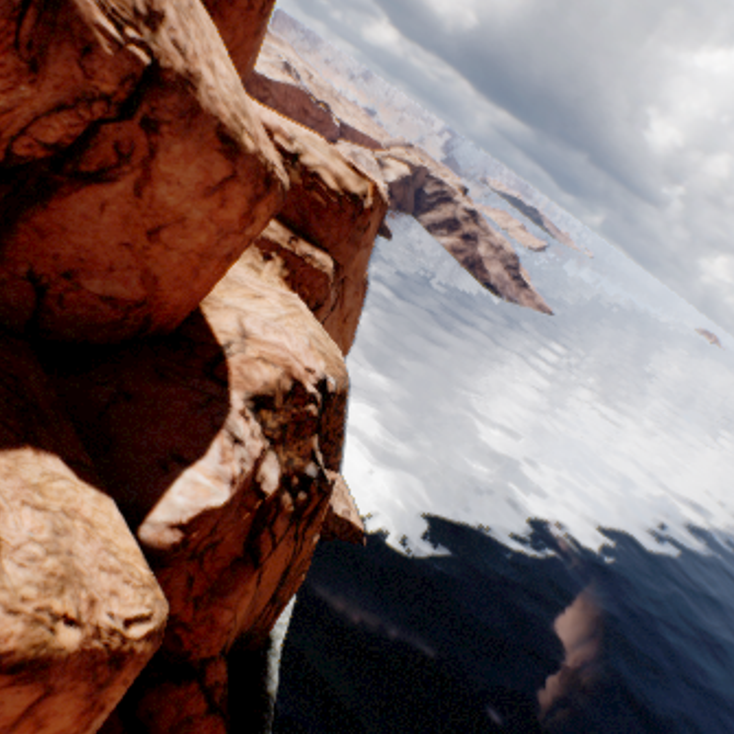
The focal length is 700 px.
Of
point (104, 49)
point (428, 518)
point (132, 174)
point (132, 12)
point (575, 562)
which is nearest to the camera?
point (104, 49)

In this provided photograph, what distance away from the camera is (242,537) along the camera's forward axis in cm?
2436

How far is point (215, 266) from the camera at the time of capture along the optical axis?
987 inches

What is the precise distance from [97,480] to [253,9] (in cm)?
1933

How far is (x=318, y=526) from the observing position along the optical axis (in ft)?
107

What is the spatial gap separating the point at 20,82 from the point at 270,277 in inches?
909

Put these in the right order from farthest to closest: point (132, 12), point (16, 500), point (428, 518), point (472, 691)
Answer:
point (428, 518) → point (472, 691) → point (132, 12) → point (16, 500)

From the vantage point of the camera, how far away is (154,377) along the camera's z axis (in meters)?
24.4

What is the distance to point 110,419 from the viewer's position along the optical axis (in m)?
22.6

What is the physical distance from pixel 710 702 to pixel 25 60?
69.2 meters

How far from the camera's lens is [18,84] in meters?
15.8

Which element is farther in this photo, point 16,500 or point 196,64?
point 196,64

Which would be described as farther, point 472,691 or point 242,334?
point 472,691

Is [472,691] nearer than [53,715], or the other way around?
[53,715]

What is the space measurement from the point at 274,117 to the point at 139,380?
26018 mm

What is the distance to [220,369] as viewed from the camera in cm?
2613

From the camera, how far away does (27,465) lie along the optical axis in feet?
52.2

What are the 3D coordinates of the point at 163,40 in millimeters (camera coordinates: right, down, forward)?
(-5834, -9258, 19518)

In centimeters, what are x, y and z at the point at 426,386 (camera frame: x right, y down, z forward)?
(640, 219, 8011)

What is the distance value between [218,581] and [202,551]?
2158mm

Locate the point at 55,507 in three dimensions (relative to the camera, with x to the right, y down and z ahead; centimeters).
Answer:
(-736, 328, 1605)

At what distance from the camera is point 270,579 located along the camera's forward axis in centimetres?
2786

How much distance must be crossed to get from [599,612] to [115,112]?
193 feet
